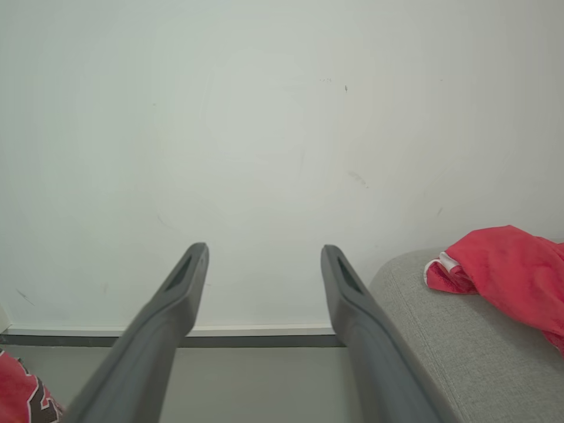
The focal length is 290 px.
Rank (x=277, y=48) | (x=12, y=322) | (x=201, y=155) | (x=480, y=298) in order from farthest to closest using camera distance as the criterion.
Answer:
(x=12, y=322), (x=201, y=155), (x=277, y=48), (x=480, y=298)

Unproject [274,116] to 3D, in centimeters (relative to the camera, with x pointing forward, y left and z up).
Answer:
(54.6, 1.7, 17.8)

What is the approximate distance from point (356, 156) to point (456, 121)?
18.4 centimetres

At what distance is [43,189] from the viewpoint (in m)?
0.620

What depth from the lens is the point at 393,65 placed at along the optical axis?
50.9 centimetres

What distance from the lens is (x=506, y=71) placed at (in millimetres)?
499

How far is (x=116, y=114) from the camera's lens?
55.9 centimetres

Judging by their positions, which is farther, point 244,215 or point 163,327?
point 244,215

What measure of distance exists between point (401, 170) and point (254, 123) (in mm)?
298

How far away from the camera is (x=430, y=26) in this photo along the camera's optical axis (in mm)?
487

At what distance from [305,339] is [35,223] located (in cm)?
73.5

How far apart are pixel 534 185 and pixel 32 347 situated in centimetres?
135.6

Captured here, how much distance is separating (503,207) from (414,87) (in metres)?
0.303

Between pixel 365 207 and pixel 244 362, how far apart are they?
1.593 feet

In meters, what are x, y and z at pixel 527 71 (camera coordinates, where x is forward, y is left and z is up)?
(0.497, -0.415, 0.237)

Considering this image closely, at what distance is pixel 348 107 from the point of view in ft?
1.754

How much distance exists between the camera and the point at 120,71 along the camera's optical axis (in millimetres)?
533

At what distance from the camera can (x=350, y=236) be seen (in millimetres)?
619

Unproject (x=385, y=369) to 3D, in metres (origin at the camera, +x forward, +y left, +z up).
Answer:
(0.060, -0.023, -0.035)

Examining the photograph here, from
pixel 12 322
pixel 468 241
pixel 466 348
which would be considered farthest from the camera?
pixel 12 322

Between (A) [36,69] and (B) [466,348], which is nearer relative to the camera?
(B) [466,348]

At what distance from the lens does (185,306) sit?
0.258 ft
